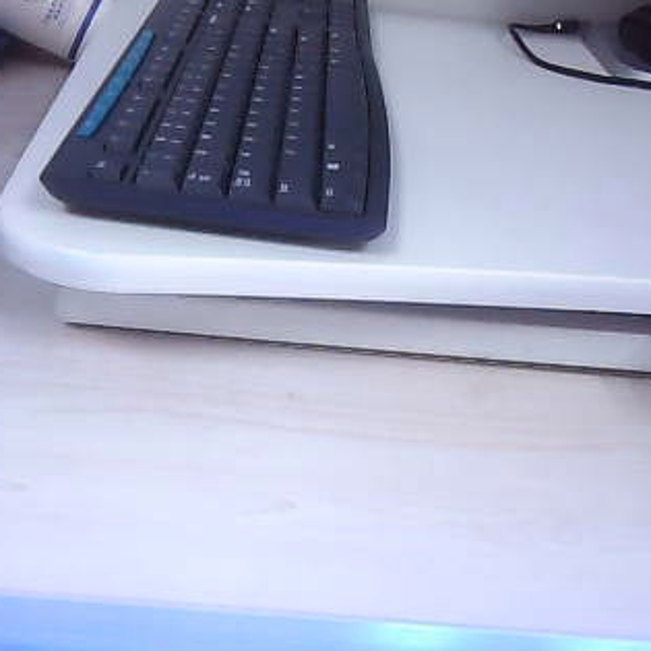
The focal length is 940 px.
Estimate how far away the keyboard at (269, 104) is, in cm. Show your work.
Actual span ≈ 14.4 cm
Endpoints: (104, 83), (384, 119)
Span in pixels = √((384 − 104)² + (119 − 83)²) = 282 px
Distance = focal length × actual span / span in pixels = 940 × 14.4 / 282 = 48.0 cm
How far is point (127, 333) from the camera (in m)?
0.434
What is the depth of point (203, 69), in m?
0.506
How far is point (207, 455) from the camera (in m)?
0.371
